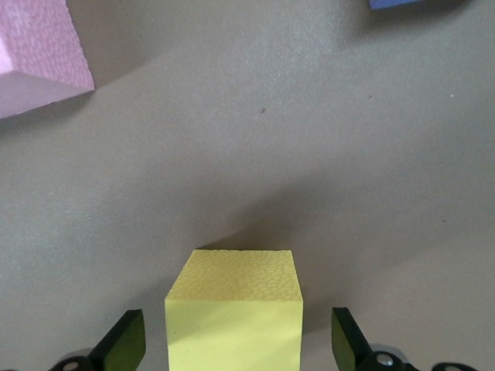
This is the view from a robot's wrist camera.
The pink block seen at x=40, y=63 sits 15 cm from the gripper's fingertips.
